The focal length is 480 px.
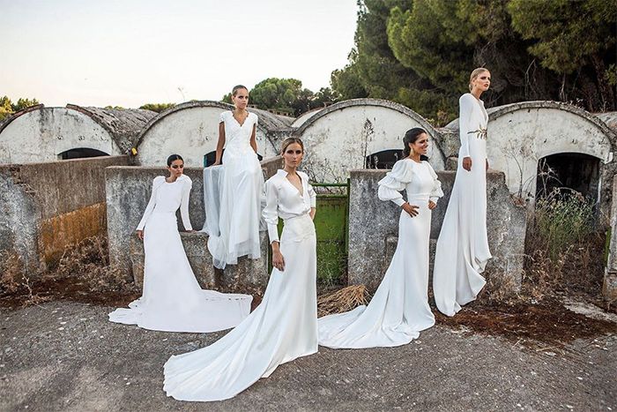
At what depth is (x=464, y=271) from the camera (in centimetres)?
546

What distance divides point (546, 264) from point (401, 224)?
2479 millimetres

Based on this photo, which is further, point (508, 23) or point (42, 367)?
point (508, 23)

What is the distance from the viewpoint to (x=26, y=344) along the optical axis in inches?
181

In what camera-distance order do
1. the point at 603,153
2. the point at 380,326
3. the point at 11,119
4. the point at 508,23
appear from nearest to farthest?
the point at 380,326, the point at 603,153, the point at 11,119, the point at 508,23

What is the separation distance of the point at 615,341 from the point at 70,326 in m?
5.50

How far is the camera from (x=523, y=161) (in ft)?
29.1

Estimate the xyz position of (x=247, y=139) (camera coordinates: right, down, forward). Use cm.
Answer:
(-72, -78, 559)

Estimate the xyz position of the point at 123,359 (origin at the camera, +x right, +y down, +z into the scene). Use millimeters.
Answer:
(-1667, 1384, 4297)

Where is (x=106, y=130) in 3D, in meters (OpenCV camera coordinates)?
(-4.24, -1.59, 9.97)

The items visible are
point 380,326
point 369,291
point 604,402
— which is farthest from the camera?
point 369,291

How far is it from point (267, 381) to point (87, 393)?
1.41 metres

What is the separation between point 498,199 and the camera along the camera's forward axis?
18.4ft

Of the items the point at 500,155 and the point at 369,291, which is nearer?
the point at 369,291

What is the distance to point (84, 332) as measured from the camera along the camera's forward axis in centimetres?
487

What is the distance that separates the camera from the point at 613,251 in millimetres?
5578

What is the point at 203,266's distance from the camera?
5.87 m

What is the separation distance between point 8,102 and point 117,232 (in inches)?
841

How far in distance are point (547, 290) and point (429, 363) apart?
2553 mm

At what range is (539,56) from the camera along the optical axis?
1245 cm

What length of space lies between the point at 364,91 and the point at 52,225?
64.7 feet

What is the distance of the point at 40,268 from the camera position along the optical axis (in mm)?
6352

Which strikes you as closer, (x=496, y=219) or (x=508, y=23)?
(x=496, y=219)
